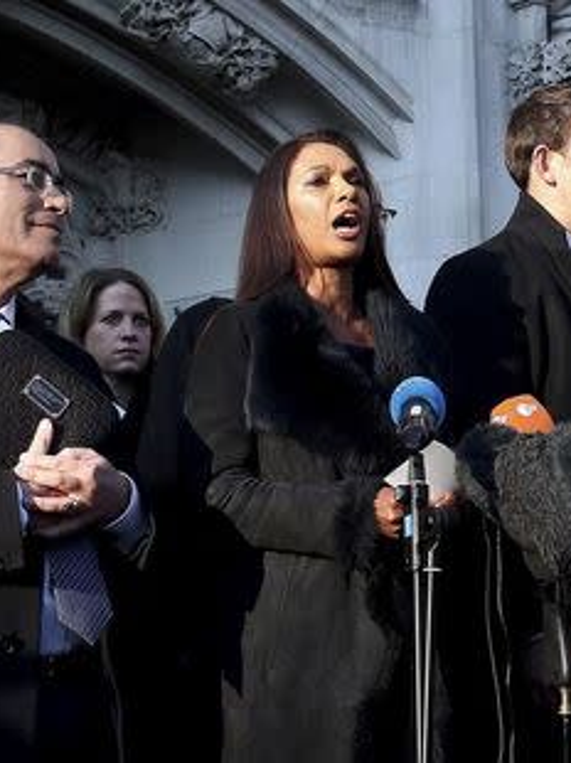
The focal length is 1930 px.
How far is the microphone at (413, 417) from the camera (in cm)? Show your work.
Edge pixels: (417, 376), (417, 450)
Actual span across the view ~ 15.0 cm
Span in the image = 450 - 376 = 74 px
Distance = focal length * actual span / span in the image = 1930 * 15.0 / 74 = 391.2 cm
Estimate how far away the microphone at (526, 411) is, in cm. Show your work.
Edge pixels: (494, 406), (554, 427)
Actual span across the view ~ 14.3 cm
Span in the image = sqrt((554 - 494)**2 + (427 - 406)**2) = 64 px
Distance = focal length * actual span / span in the image = 1930 * 14.3 / 64 = 431.2 cm
